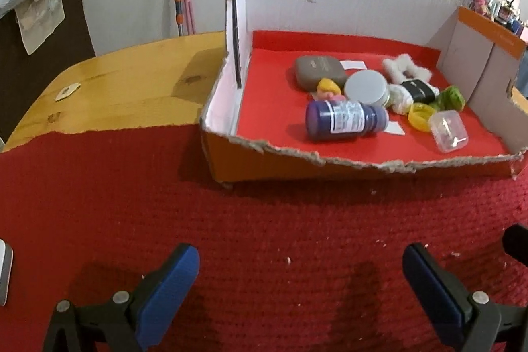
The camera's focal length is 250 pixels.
<question>If the purple bottle at (x=342, y=119) and the green fuzzy ball swapped places, would the purple bottle at (x=342, y=119) end up farther left in the picture?
A: no B: yes</question>
<answer>A</answer>
<question>If the green fuzzy ball swapped spots with whatever lies at the centre of the frame, would the centre item head right or left?
A: right B: left</question>
<answer>A</answer>
